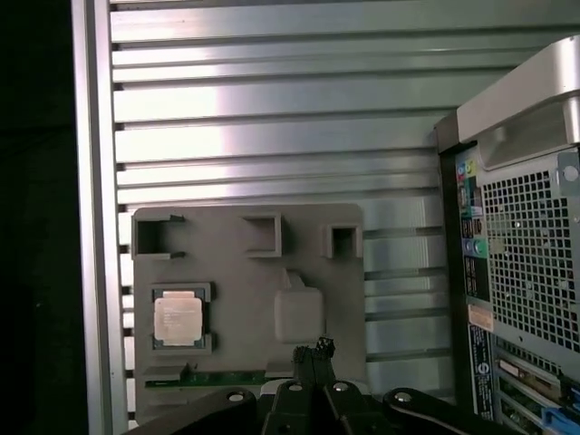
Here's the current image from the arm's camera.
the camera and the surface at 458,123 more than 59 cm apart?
no
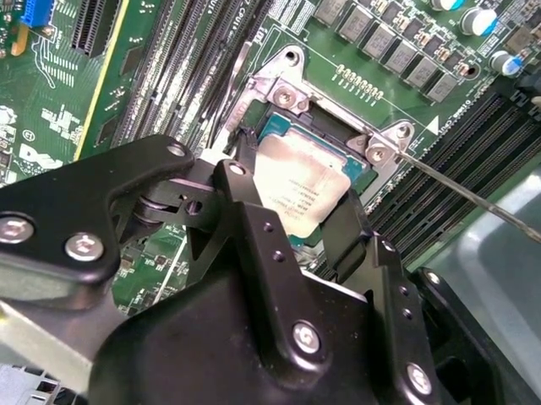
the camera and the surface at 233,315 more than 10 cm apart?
no
